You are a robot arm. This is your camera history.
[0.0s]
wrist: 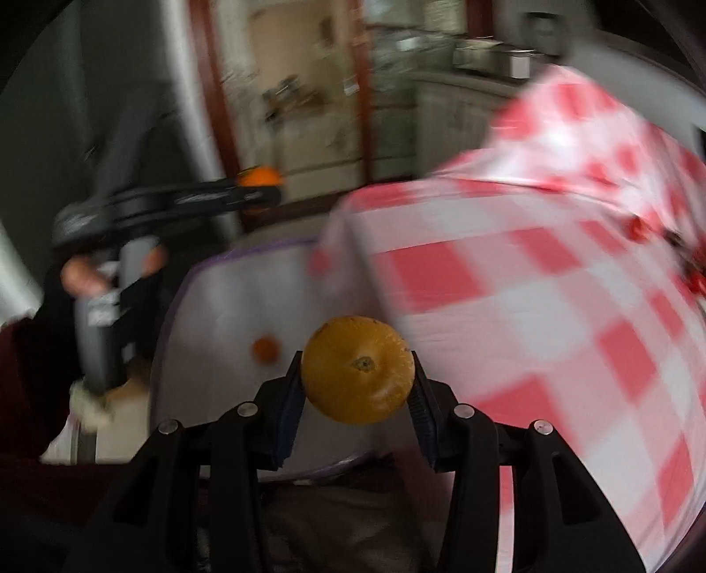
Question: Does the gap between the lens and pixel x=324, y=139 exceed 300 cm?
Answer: no

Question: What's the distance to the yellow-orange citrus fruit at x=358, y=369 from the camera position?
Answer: Depth: 9.2 cm.

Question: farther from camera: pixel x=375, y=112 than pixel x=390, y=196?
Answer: yes

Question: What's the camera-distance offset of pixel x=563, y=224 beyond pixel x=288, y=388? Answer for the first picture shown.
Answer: Around 11.9 cm deeper.

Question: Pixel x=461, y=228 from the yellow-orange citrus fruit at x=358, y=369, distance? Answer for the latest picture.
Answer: Just about 16.4 cm.

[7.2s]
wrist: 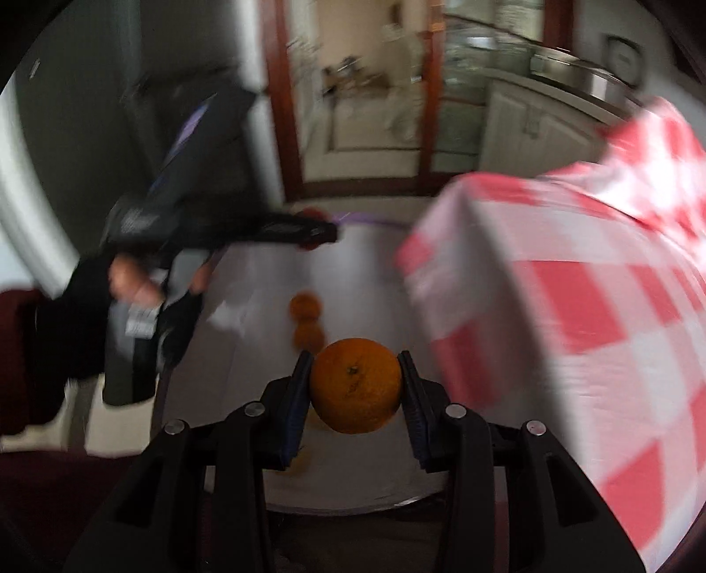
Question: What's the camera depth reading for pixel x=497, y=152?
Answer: 93.4 cm, roughly.

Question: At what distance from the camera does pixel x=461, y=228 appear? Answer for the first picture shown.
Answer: 20.7 cm from the camera.

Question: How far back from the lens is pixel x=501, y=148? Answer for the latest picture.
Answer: About 90.2 cm from the camera.

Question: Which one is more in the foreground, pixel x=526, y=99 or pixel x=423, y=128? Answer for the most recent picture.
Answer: The closer one is pixel x=526, y=99.

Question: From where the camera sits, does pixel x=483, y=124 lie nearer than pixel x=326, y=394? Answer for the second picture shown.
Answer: no

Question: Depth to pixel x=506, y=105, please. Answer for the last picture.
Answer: Approximately 77.3 cm.

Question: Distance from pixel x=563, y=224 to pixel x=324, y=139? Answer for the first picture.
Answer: They're about 142.2 cm apart.

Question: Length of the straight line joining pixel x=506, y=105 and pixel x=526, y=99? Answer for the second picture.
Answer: Close to 13.5 cm.

